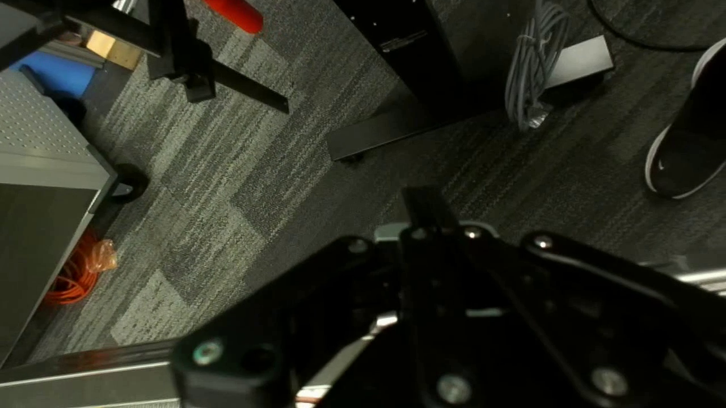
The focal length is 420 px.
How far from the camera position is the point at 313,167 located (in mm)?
1134

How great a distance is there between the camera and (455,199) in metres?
1.00

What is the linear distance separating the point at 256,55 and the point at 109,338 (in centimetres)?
102.1

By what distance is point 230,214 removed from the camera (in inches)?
47.94

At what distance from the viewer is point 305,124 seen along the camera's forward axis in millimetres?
1151

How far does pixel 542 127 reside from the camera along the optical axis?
950mm

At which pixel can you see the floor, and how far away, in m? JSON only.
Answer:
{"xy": [188, 237], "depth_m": 1.267}

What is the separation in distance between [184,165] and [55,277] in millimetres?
559

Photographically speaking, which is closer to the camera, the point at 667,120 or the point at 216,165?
the point at 667,120

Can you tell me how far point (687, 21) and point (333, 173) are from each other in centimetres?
84.6

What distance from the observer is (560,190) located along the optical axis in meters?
0.93

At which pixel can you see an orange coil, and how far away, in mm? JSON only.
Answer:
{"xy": [74, 284], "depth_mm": 1379}

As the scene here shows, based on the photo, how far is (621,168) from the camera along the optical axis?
0.89 m

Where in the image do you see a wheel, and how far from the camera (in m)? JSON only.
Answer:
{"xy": [132, 184], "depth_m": 1.298}

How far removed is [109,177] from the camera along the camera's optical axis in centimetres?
123.8

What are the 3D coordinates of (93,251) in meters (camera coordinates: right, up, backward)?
(-0.894, -0.152, -1.376)

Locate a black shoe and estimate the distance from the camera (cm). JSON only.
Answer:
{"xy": [686, 131], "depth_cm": 82.7}

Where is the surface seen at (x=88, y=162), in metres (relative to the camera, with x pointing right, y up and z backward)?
(-0.815, 0.127, -1.231)

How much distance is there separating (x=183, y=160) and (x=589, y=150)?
1.12 meters

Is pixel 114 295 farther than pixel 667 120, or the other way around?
pixel 114 295
